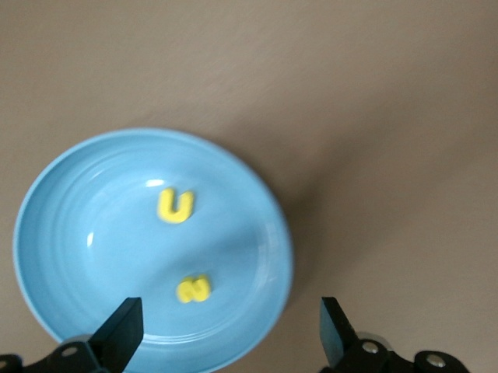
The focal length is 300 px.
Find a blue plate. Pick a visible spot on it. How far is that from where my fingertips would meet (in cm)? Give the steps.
Where the fingertips would meet: pixel (232, 303), depth: about 16.4 cm
Blue plate: pixel (101, 240), depth: about 22.9 cm
Forward = object depth - fingertip depth = 22.9 - 16.4 = 6.5 cm
Right of the fingertips: about -10.4 cm
Down from the fingertips: about -2.4 cm
Total distance = sqrt(forward^2 + right^2 + down^2) = sqrt(6.5^2 + (-10.4)^2 + (-2.4)^2) = 12.5 cm
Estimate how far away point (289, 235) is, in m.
0.24
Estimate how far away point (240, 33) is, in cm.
20.6
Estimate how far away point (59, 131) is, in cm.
21.7
